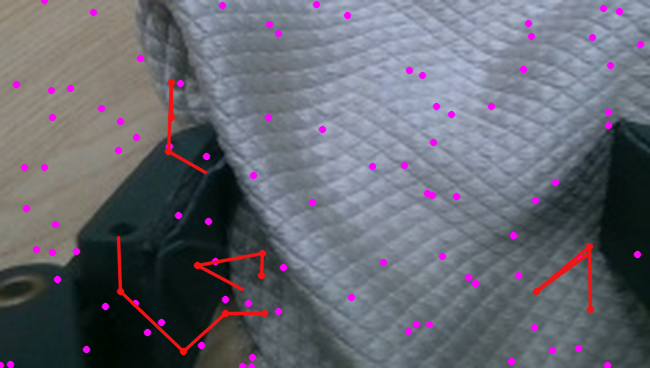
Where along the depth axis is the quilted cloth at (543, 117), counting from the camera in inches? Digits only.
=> 3.5
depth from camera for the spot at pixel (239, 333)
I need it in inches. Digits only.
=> 3.7
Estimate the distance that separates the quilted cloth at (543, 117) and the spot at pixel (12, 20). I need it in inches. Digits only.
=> 4.2
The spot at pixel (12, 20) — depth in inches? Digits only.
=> 5.0
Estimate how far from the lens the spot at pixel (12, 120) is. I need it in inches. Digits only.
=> 4.6
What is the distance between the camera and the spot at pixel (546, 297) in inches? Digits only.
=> 3.5
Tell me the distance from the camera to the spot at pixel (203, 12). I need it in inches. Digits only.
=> 3.3
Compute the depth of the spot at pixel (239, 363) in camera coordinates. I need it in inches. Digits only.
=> 3.8
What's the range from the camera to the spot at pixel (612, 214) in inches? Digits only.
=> 3.5
